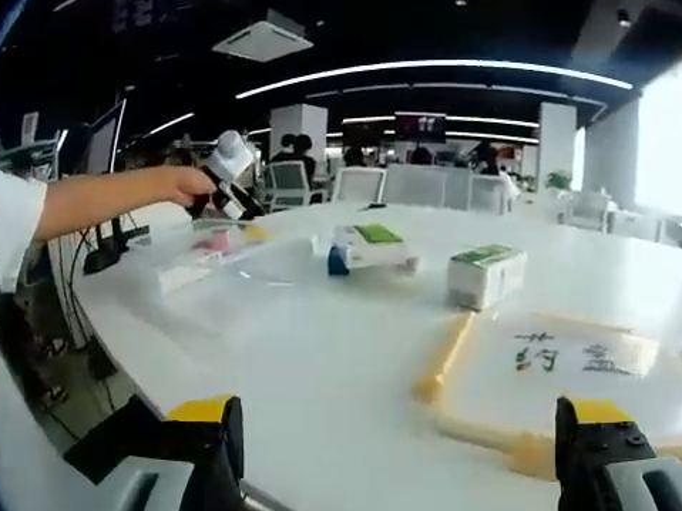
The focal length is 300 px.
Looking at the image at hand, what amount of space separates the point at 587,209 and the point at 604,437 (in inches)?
144.85

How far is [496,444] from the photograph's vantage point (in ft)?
0.450

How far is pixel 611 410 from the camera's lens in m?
0.063

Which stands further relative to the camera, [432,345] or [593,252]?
[593,252]

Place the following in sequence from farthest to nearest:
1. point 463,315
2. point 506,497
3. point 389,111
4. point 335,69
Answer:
point 389,111, point 335,69, point 463,315, point 506,497

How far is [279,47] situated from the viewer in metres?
3.108

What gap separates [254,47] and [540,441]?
13.474 ft

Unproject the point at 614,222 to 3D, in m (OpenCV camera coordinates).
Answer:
(2.971, -0.414, 2.309)

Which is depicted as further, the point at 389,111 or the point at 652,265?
the point at 389,111

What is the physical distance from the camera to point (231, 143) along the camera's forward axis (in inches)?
18.27

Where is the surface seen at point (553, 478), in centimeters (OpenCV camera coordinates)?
(11.1, 12.6, 10.1)

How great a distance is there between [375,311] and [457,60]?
4.432m

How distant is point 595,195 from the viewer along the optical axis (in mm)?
2449

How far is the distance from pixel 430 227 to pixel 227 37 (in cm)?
342.7

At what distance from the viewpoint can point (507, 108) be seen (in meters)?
4.521

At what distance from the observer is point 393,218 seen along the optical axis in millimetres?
911

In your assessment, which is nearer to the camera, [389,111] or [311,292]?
[311,292]

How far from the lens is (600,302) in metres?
0.301

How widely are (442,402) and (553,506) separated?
10.2cm

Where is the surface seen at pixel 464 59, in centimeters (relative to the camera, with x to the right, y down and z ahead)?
(158.5, -280.8, 332.9)

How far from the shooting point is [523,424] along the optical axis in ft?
0.445

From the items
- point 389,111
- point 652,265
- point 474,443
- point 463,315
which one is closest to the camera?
point 474,443

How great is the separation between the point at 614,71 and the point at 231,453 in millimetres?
5178
